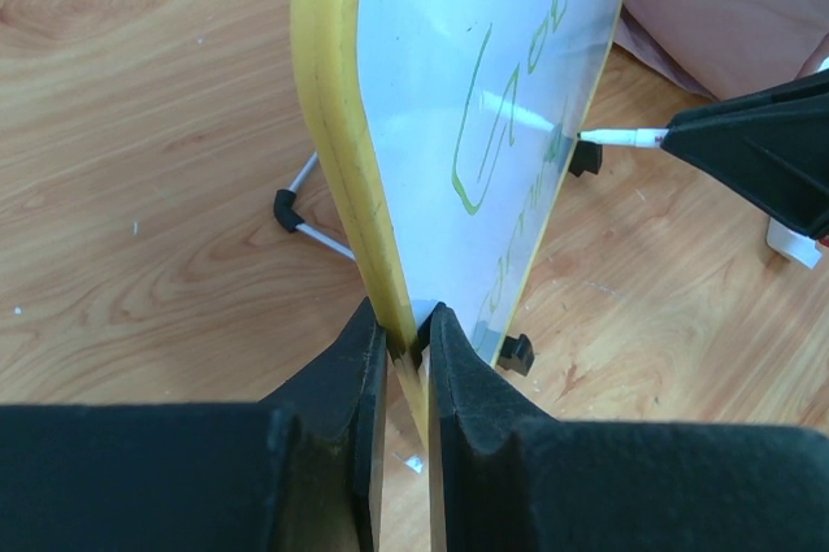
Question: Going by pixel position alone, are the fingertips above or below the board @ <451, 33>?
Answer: below

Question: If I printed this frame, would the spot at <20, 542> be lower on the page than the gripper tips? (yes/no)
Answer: yes

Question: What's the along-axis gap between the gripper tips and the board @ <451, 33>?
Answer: 0.5 inches

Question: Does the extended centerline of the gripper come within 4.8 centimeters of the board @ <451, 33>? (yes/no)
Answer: no

